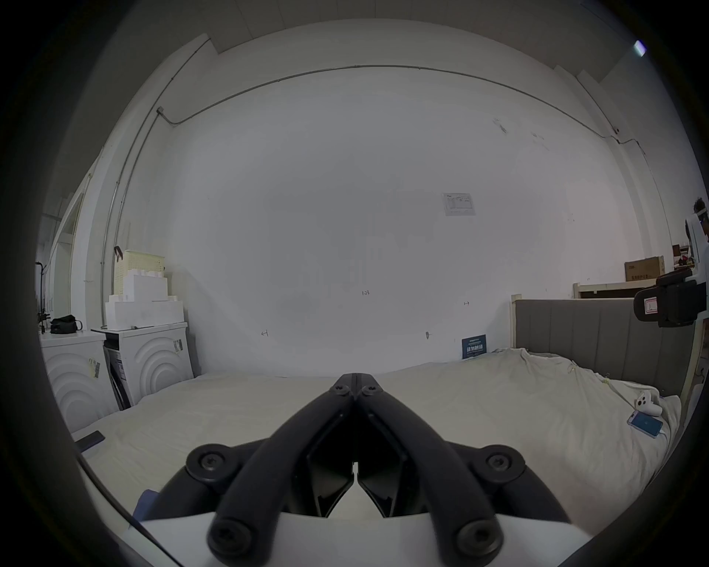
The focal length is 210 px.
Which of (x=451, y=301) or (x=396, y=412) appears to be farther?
(x=451, y=301)

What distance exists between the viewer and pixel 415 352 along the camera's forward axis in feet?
3.81

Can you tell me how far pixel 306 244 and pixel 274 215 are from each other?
1.008ft

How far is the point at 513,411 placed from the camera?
0.47 metres

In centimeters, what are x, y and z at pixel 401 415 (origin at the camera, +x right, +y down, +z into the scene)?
(1.8, 5.1, 7.0)

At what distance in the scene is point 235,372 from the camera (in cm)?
114.0

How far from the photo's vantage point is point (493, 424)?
448 mm

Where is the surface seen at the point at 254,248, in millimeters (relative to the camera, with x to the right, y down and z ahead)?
(-650, -228, 1239)

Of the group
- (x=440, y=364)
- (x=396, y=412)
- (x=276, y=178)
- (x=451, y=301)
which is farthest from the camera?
(x=276, y=178)

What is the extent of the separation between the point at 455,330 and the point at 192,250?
1927mm

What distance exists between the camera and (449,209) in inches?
47.36

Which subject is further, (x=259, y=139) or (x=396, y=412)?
(x=259, y=139)

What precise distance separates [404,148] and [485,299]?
115.7cm

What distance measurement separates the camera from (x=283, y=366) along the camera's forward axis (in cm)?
118.6

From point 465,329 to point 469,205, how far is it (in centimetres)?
80.8

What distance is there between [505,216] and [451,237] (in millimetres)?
507

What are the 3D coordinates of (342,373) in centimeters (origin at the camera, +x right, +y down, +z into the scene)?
(-7.4, 52.8, 116.5)

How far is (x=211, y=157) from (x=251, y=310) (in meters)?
1.39

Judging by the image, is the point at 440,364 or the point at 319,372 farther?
the point at 319,372

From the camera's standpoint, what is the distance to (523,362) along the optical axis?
76.7cm

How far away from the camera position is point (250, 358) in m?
1.20

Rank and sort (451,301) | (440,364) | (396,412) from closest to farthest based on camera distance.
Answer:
1. (396,412)
2. (440,364)
3. (451,301)

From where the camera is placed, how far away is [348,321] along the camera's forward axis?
118.9cm
